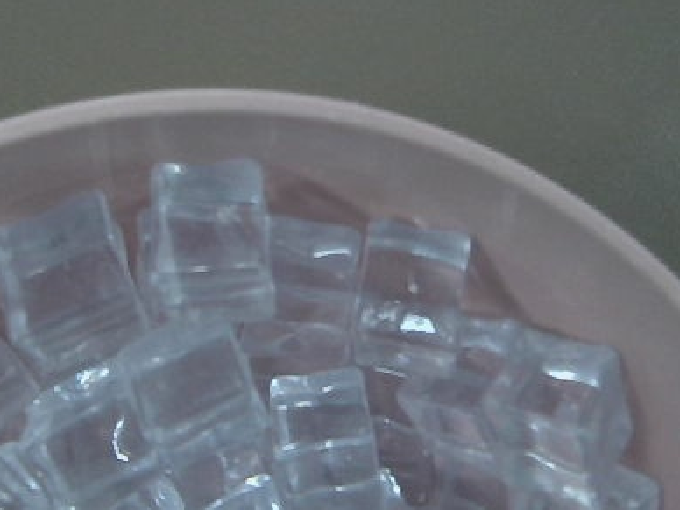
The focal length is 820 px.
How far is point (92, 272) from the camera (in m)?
0.15
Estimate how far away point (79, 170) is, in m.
0.13
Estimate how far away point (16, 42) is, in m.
0.22
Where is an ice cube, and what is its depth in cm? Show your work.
Location: (414, 267)
Opposite edges: (362, 290), (459, 304)
Apparent size = √((459 - 362)² + (304 - 290)²) = 98 px
Real size ≈ 1.9 cm
Depth = focal length × real size / apparent size = 820 × 1.9 / 98 = 15.9 cm
